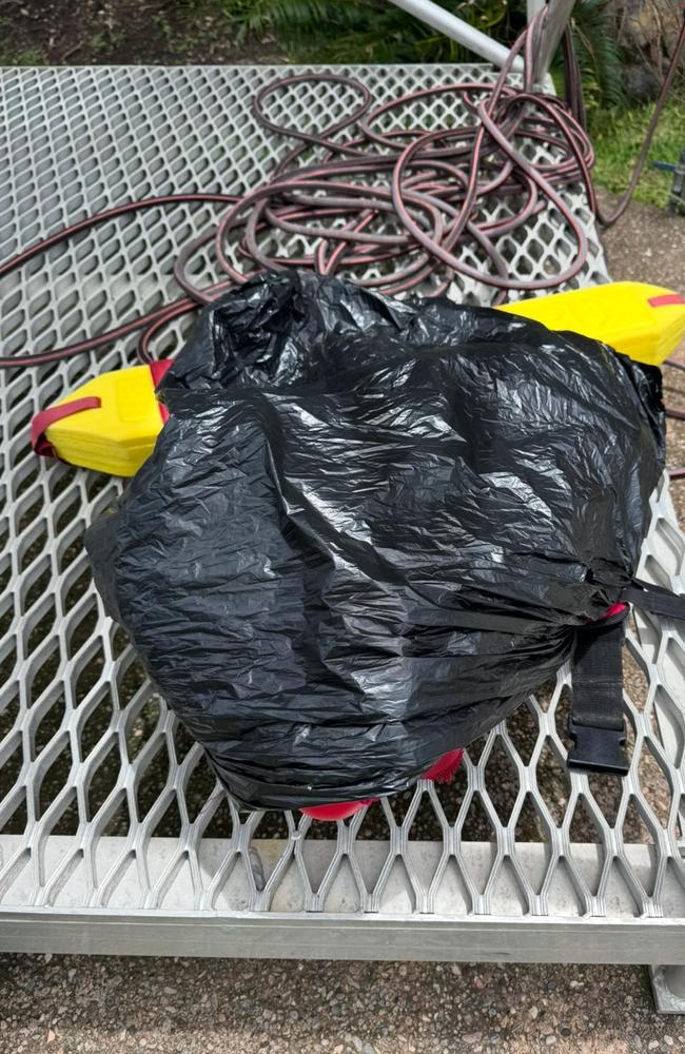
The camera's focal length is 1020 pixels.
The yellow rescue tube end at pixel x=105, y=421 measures 13.7cm across.
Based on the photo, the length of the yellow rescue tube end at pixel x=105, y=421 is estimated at 20.7cm.
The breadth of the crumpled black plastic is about 57.6cm.
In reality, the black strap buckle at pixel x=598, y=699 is 5.3cm wide.
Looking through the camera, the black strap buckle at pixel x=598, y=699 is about 111.0cm away.
